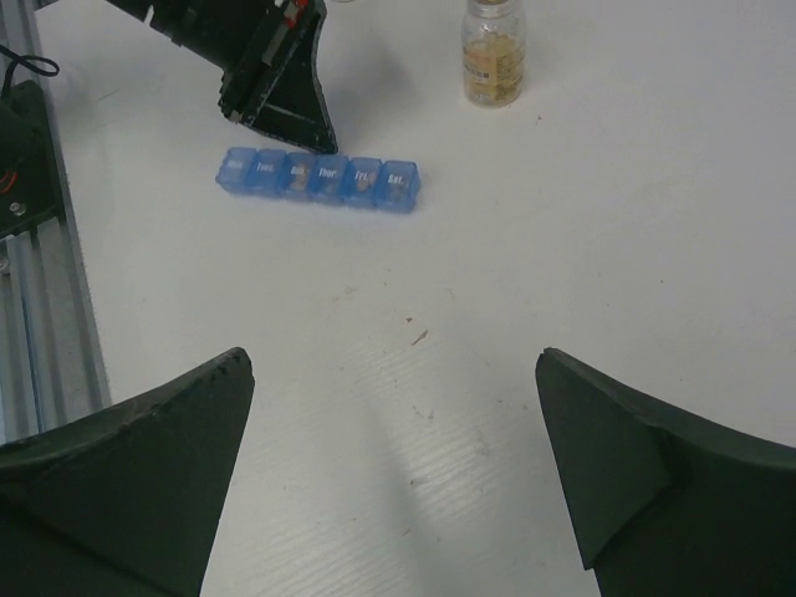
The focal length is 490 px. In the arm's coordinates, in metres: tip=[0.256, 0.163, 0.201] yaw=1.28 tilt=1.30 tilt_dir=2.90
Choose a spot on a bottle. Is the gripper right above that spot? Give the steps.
Bottle: pixel (493, 27)
Where the gripper would land: (443, 441)
Offset right in the image ≈ 0.052 m
Offset up in the image ≈ 0.286 m
Image right, in the arm's axes = (cos(yaw), sin(yaw)) = (cos(1.28), sin(1.28)) = (0.287, 0.958)
Image up, in the arm's axes = (-sin(yaw), cos(yaw)) = (-0.958, 0.287)
Move = offset right * image right + offset up * image up = 0.052 * (0.287, 0.958) + 0.286 * (-0.958, 0.287) = (-0.259, 0.132) m
Goal = tip + move = (0.256, 0.163) + (-0.259, 0.132) = (-0.003, 0.295) m
Distance to move = sqrt((-0.259)^2 + 0.132^2) = 0.291 m
Lined up (within 0.02 m)? 0.291 >= 0.02, so no
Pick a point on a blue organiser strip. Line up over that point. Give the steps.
Blue organiser strip: pixel (366, 183)
Where the gripper would land: (443, 441)
Offset right in the image ≈ -0.054 m
Offset up in the image ≈ 0.197 m
Image right, in the arm's axes = (cos(yaw), sin(yaw)) = (cos(1.28), sin(1.28)) = (0.287, 0.958)
Image up, in the arm's axes = (-sin(yaw), cos(yaw)) = (-0.958, 0.287)
Move = offset right * image right + offset up * image up = -0.054 * (0.287, 0.958) + 0.197 * (-0.958, 0.287) = (-0.204, 0.005) m
Goal = tip + move = (0.256, 0.163) + (-0.204, 0.005) = (0.052, 0.168) m
Distance to move = sqrt((-0.204)^2 + 0.005^2) = 0.204 m
Lined up before moving (within 0.02 m)? 0.204 >= 0.02, so no
